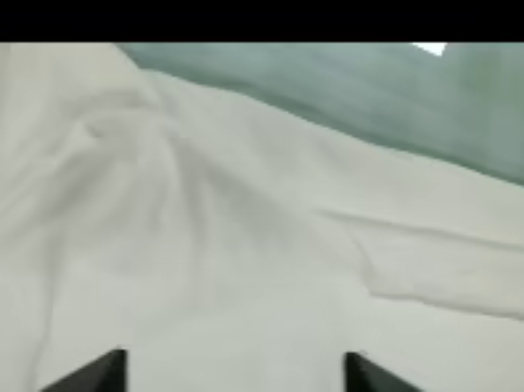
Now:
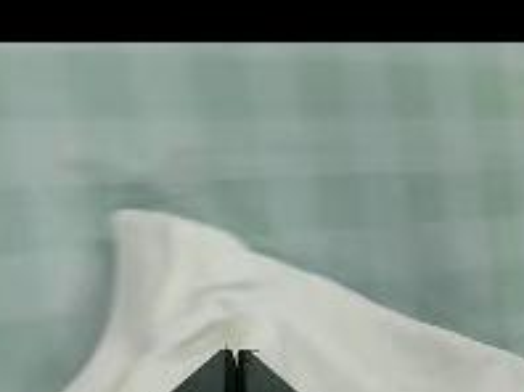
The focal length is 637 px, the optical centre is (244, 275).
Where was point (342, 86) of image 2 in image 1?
[484, 61]
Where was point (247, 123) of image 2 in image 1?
[404, 62]
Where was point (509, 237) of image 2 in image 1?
out of view
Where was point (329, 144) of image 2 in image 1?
[465, 111]
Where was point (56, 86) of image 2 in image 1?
out of view
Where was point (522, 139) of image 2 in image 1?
out of view
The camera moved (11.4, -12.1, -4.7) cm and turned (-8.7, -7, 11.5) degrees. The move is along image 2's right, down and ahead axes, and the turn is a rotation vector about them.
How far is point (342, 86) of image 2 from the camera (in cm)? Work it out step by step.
In image 1: (484, 61)
Lens distortion: small
With the camera's turn undone = (484, 61) rotated by (8.7, 7, -11.5) degrees = (534, -128)
Disparity in y = -128 - 86 = -214 px
Pixels from centre = -128 - 275 = -403 px
Depth = (focal length * move down - pixels from centre * move ahead) / disparity = (637 * (-12.1) - (-403) * (-4.7)) / (-214) = (-7707.7 - 1894.1) / (-214) = -9601.8 / (-214) = 44.9 cm
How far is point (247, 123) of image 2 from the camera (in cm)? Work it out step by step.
In image 1: (404, 62)
Lens distortion: small
With the camera's turn undone = (404, 62) rotated by (8.7, 7, -11.5) degrees = (442, -102)
Disparity in y = -102 - 123 = -225 px
Pixels from centre = -102 - 275 = -377 px
Depth = (focal length * move down - pixels from centre * move ahead) / disparity = (637 * (-12.1) - (-377) * (-4.7)) / (-225) = (-7707.7 - 1771.9) / (-225) = -9479.6 / (-225) = 42.1 cm
